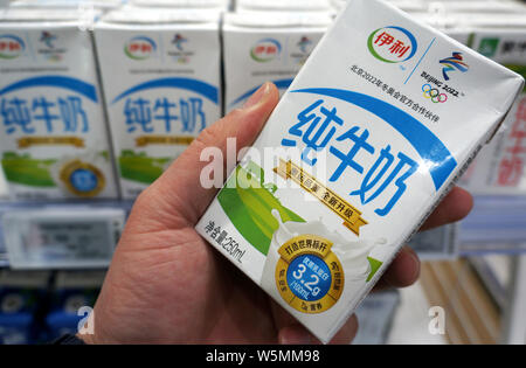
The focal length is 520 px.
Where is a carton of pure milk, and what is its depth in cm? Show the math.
Location: (158, 87)
Edge pixels: (135, 196), (170, 9)
Size in pixels = √((170 − 135)² + (196 − 9)²) = 190 px
Actual size ≈ 9.7 cm
Distance = focal length × actual size ÷ size in pixels = 520 × 9.7 ÷ 190 = 26.5 cm
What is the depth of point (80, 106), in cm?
27.3
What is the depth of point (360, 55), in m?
0.222
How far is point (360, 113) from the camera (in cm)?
22.0
